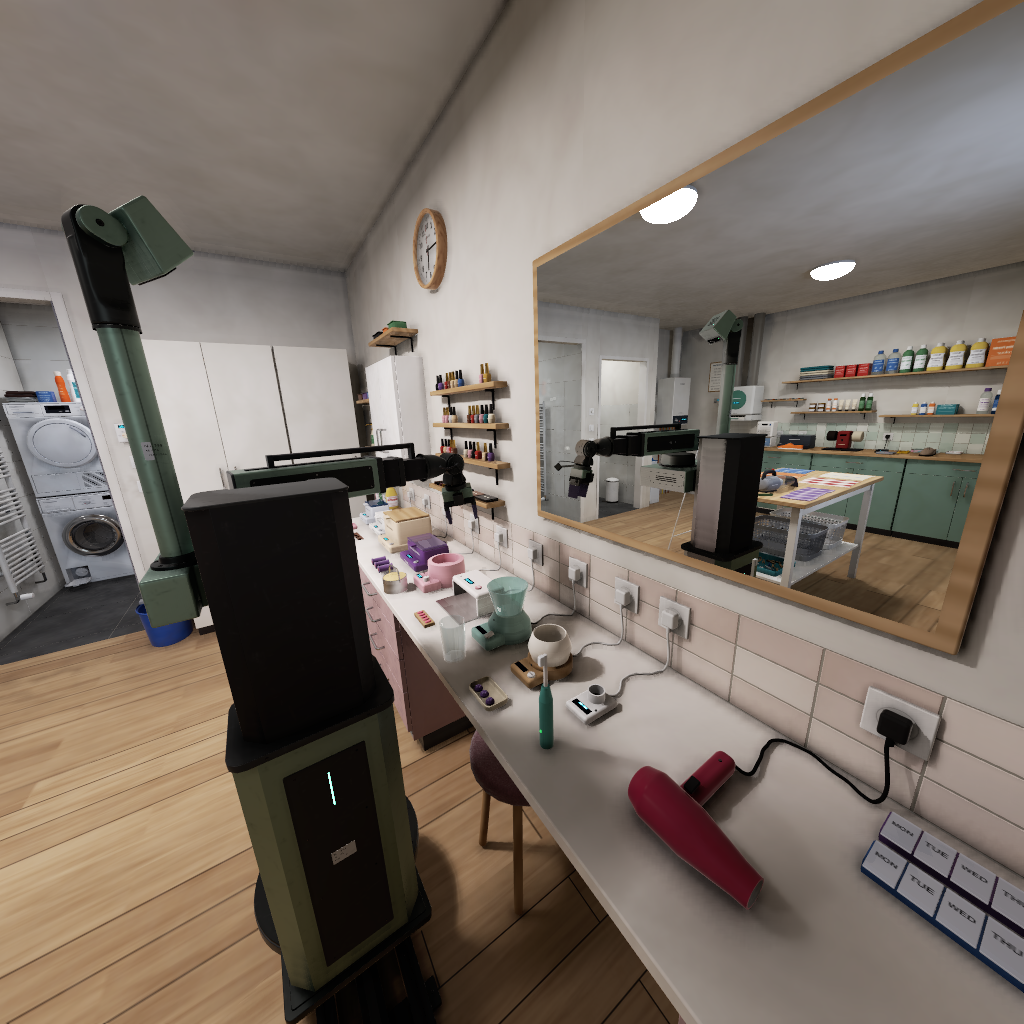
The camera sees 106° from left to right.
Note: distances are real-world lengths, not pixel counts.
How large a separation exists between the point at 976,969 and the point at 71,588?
566.8cm

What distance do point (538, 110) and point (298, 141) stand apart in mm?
1196

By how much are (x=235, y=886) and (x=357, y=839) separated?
88.7 centimetres

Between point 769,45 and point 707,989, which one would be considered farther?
point 769,45

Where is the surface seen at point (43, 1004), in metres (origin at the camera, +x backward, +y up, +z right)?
(-1.009, -1.295, -1.232)

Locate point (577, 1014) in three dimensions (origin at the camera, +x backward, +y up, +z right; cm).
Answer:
(-95.9, -125.5, 16.4)

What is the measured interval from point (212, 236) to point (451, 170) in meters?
1.918

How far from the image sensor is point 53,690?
7.277ft

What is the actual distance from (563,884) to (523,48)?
2487 millimetres

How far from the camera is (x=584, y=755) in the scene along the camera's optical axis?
0.759 meters

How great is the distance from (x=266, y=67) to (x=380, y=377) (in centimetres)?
114.4

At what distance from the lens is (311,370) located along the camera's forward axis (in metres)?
2.737

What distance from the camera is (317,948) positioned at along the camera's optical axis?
816 mm

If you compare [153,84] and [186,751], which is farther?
[186,751]

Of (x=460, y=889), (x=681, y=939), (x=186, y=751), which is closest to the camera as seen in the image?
(x=681, y=939)

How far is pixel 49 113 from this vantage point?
4.654ft

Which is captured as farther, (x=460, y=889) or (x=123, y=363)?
(x=460, y=889)

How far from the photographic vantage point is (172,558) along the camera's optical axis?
0.724 metres

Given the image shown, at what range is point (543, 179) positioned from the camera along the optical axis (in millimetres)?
1091

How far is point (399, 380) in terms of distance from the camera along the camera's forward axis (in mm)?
1998

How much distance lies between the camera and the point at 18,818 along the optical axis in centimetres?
149.5

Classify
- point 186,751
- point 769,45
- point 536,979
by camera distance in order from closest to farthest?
1. point 769,45
2. point 536,979
3. point 186,751

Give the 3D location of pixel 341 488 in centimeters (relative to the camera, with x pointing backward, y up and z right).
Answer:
(-69.2, 4.2, -30.7)
